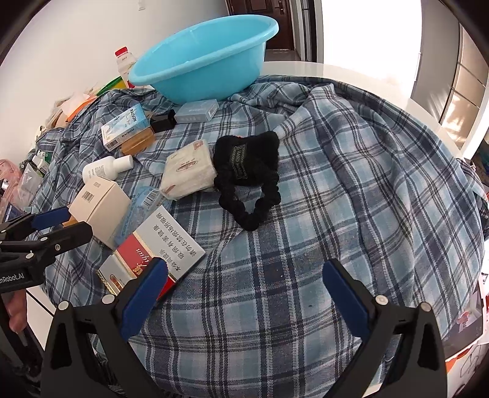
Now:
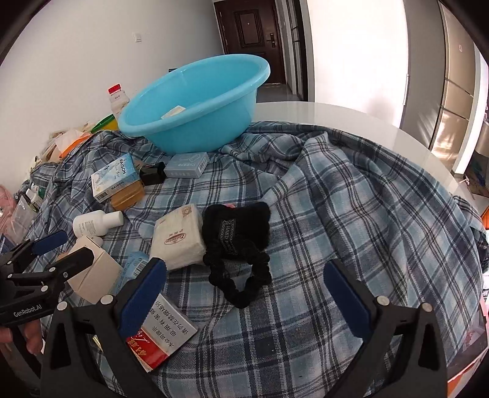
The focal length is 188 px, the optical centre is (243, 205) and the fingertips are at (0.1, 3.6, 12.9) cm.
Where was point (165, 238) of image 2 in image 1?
[177, 167]
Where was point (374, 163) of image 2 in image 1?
[378, 114]
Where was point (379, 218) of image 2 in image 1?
[383, 161]
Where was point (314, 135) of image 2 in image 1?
[320, 85]
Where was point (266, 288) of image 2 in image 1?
[274, 213]
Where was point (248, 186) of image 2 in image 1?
[257, 127]
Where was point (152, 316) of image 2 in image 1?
[160, 238]
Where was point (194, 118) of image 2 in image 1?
[205, 64]
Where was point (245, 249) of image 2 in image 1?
[257, 166]
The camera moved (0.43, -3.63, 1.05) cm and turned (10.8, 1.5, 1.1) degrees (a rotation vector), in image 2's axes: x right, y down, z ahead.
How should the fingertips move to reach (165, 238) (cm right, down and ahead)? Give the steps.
Same point in image 1: (177, 167)
Lens distortion: too large to triangulate
Depth by eye: about 17.8 cm
Right of the camera: about -7.9 cm
Down from the camera: about 3.3 cm
From the fingertips = (right, down, depth) - fingertips = (-7.9, 3.3, 17.8) - (0.1, 3.6, 12.9) = (-8.0, -0.3, 4.9) cm
Between the fingers? no
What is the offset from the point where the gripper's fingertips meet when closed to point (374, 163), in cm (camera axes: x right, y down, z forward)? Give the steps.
Same point in image 1: (378, 114)
Lens distortion: too large to triangulate
Depth by eye: about 22.5 cm
Right of the camera: about 19.5 cm
Down from the camera: about -6.3 cm
From the fingertips = (right, down, depth) - fingertips = (19.5, -6.3, 22.5) - (0.1, 3.6, 12.9) = (19.4, -9.9, 9.6) cm
Between the fingers? no
